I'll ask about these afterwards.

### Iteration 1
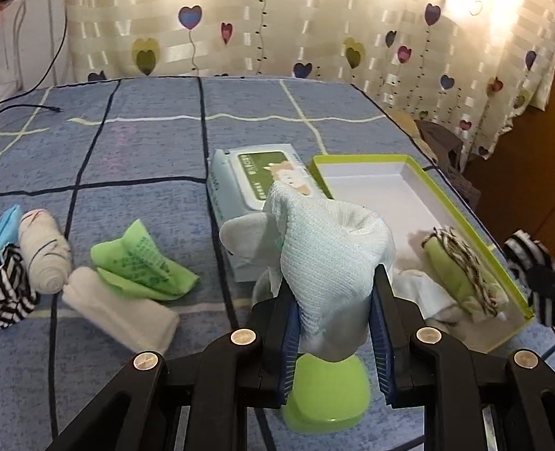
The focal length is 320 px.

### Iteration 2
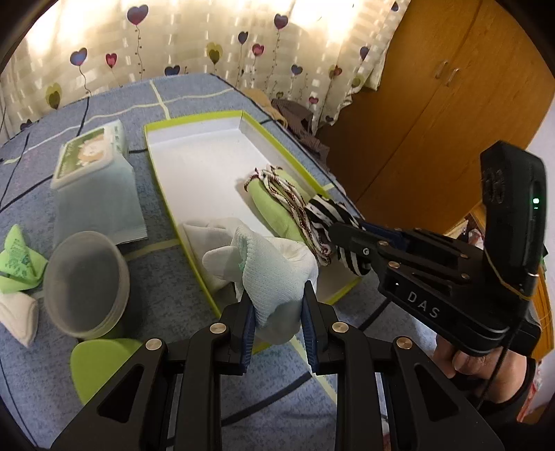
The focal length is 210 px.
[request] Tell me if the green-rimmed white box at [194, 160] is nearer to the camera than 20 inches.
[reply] yep
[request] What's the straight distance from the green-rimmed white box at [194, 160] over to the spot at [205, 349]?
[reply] 9.2 inches
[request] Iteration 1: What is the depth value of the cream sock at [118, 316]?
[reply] 8.8 inches
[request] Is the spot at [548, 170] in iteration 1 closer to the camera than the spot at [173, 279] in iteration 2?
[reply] nope
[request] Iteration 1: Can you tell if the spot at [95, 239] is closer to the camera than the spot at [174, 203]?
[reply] yep
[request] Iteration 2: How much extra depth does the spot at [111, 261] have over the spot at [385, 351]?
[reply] 1.5 inches
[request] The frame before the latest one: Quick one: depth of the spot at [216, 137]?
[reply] 17.3 inches
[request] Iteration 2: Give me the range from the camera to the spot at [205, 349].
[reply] 2.6 inches
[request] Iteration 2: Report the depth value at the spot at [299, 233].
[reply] 7.4 inches
